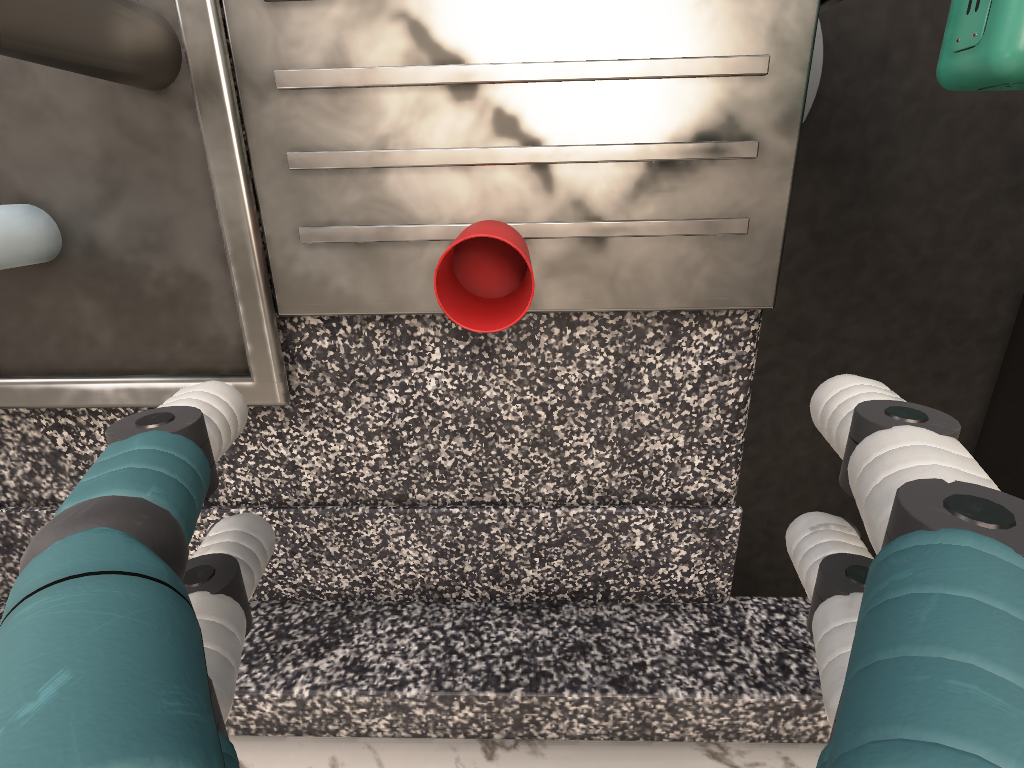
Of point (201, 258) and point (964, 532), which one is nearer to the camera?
point (964, 532)

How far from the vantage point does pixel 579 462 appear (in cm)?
63.9

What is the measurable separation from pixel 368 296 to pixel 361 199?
0.095 metres

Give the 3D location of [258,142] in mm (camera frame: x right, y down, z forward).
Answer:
(-240, -229, 510)

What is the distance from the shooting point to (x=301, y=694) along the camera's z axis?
0.580 m

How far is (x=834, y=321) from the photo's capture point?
1476 mm

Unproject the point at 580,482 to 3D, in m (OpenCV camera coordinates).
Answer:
(0.083, 0.119, 0.649)

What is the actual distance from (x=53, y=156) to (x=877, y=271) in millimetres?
1679

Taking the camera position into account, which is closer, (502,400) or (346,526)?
(502,400)

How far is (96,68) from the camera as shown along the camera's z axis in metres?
0.419

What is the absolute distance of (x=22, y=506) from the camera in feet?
2.248

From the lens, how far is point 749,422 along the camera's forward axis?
1589 millimetres

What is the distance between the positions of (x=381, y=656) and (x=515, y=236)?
1.614 feet

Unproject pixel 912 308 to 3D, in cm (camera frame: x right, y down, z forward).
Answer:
(108.4, -20.4, 145.7)

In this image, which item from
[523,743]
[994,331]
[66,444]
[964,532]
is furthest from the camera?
[994,331]

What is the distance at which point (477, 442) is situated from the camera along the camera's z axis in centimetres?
63.4

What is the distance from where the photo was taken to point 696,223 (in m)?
0.518

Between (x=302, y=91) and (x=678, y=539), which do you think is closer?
(x=302, y=91)

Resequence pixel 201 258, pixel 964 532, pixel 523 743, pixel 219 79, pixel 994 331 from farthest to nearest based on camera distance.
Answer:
1. pixel 994 331
2. pixel 523 743
3. pixel 201 258
4. pixel 219 79
5. pixel 964 532

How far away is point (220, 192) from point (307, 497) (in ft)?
1.178

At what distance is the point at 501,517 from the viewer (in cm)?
65.2

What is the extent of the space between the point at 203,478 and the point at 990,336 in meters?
1.949

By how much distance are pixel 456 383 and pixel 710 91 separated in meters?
0.377
